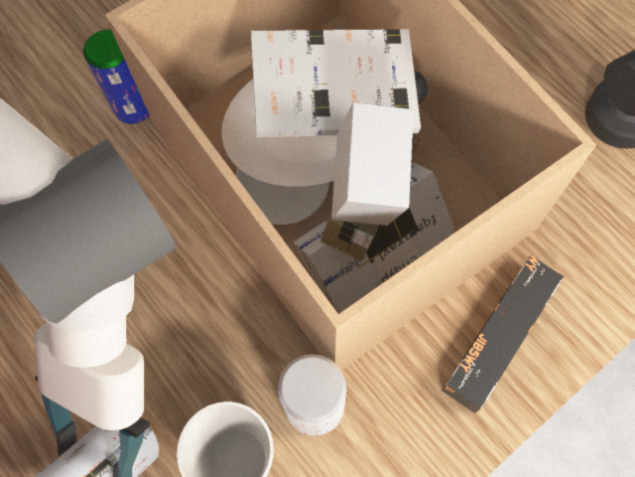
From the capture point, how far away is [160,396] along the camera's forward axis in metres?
0.842

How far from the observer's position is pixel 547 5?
102.0cm

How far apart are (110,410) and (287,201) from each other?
364 millimetres

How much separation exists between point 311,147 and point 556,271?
0.315 metres

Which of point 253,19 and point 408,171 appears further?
point 253,19

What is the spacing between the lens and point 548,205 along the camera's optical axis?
2.653 feet

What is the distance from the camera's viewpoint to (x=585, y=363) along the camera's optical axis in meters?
0.848

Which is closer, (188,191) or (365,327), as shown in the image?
(365,327)

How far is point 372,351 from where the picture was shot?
2.810ft

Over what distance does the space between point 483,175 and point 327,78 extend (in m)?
0.248

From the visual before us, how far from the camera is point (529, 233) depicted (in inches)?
34.97

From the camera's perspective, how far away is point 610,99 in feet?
2.930

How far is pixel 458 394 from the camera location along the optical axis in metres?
0.802

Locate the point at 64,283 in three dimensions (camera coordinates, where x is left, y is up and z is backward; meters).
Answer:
(0.186, -0.033, -0.553)

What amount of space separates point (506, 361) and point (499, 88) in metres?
0.290

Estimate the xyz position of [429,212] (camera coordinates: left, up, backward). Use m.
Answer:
(-0.126, 0.030, -0.846)
